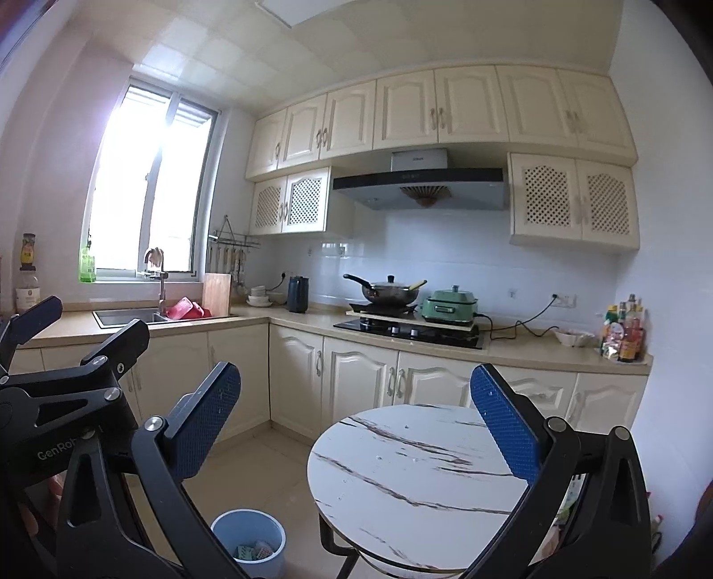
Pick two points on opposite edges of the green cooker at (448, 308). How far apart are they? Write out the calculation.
Physical size ~ 15.3 cm
Endpoints: (447, 322), (451, 288)
Size in pixels = sqrt((451 - 447)**2 + (322 - 288)**2) = 34 px
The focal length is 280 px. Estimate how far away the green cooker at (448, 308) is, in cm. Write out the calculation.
Distance from the camera = focal length * physical size / size in pixels = 280 * 15.3 / 34 = 126.0 cm
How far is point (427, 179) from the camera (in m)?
1.15
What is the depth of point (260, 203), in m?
1.93
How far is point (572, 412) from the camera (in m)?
0.76
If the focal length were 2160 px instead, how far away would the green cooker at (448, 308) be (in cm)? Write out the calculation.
Distance from the camera = focal length * physical size / size in pixels = 2160 * 15.3 / 34 = 972.0 cm
